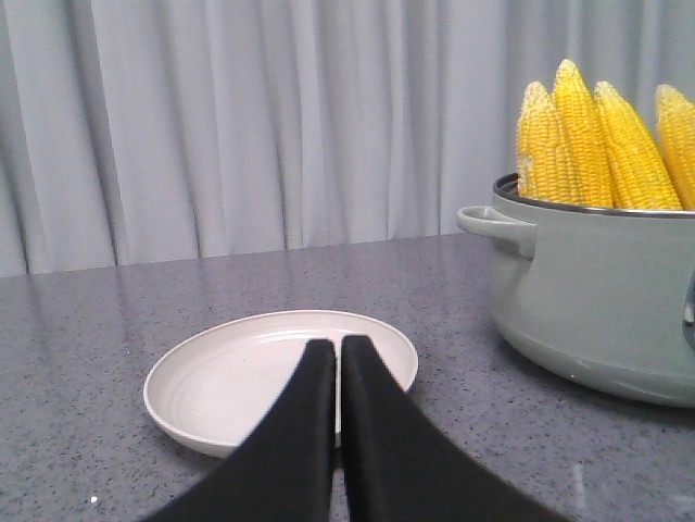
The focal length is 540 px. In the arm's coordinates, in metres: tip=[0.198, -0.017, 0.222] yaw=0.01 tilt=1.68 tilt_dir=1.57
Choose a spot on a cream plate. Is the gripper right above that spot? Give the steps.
Cream plate: pixel (213, 386)
Where the gripper would land: below the image
Offset right in the image ≈ -0.098 m
Offset up in the image ≈ 0.253 m
Image right, in the arm's axes = (cos(yaw), sin(yaw)) = (cos(0.01), sin(0.01)) = (1.000, 0.010)
Image up, in the arm's axes = (-sin(yaw), cos(yaw)) = (-0.010, 1.000)
Move = offset right · image right + offset up · image up = -0.098 · (1.000, 0.010) + 0.253 · (-0.010, 1.000) = (-0.101, 0.252) m
Goal = tip + move = (0.198, -0.017) + (-0.101, 0.252) = (0.097, 0.235) m
Distance to move = √((-0.101)² + 0.252²) = 0.271 m
Lined up (within 0.02 m)? 0.271 ≥ 0.02, so no
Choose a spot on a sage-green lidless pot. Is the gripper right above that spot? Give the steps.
Sage-green lidless pot: pixel (592, 296)
Where the gripper would land: below the image
Offset right in the image ≈ 0.157 m
Offset up in the image ≈ 0.204 m
Image right, in the arm's axes = (cos(yaw), sin(yaw)) = (cos(0.01), sin(0.01)) = (1.000, 0.010)
Image up, in the arm's axes = (-sin(yaw), cos(yaw)) = (-0.010, 1.000)
Move = offset right · image right + offset up · image up = 0.157 · (1.000, 0.010) + 0.204 · (-0.010, 1.000) = (0.155, 0.206) m
Goal = tip + move = (0.198, -0.017) + (0.155, 0.206) = (0.353, 0.189) m
Distance to move = √(0.155² + 0.206²) = 0.258 m
Lined up (within 0.02 m)? 0.258 ≥ 0.02, so no
